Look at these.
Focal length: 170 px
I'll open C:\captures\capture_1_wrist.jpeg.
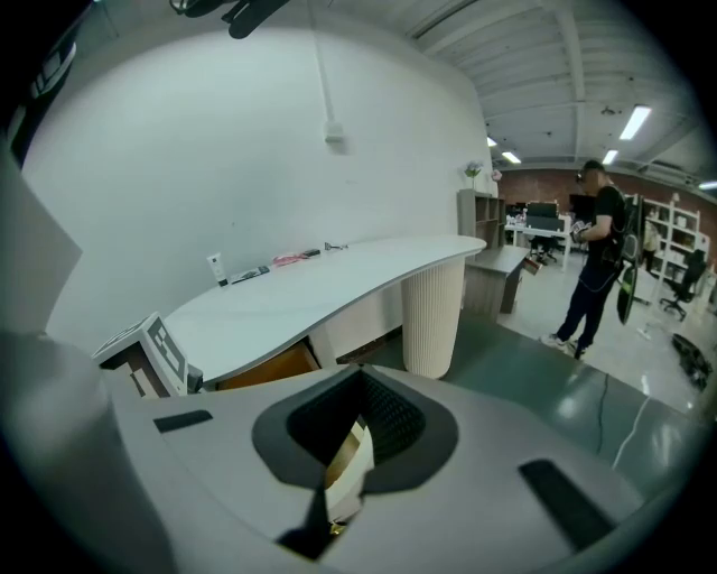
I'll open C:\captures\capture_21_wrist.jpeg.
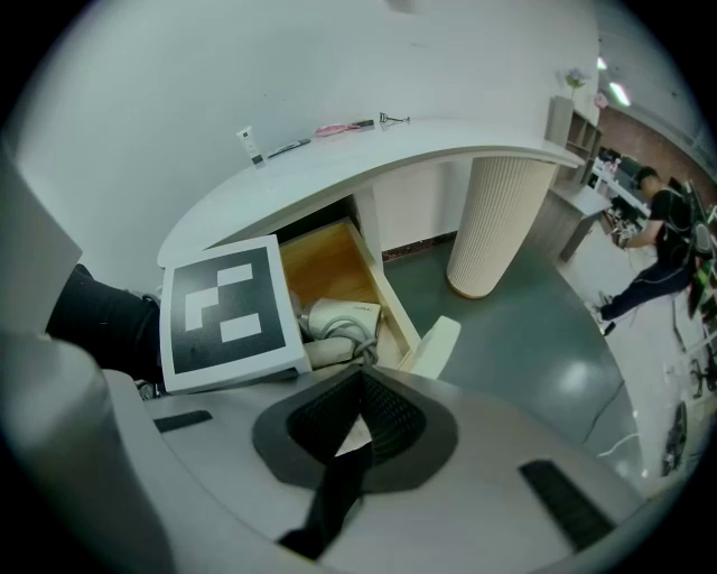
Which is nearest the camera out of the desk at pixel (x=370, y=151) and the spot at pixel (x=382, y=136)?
desk at pixel (x=370, y=151)
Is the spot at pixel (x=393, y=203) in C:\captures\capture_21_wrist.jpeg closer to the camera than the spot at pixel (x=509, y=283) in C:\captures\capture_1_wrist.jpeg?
Yep.
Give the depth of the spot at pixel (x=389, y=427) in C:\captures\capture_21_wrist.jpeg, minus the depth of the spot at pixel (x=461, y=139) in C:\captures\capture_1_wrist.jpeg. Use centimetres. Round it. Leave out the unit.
-99
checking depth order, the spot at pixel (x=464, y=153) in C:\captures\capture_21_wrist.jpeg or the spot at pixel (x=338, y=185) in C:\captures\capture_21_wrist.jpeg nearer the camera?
spot at pixel (x=338, y=185) in C:\captures\capture_21_wrist.jpeg
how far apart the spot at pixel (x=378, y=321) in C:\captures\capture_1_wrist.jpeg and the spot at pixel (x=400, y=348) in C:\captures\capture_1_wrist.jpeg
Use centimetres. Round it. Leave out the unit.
24
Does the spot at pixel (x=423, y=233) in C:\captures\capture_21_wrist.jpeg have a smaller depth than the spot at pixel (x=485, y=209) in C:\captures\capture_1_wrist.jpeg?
Yep.
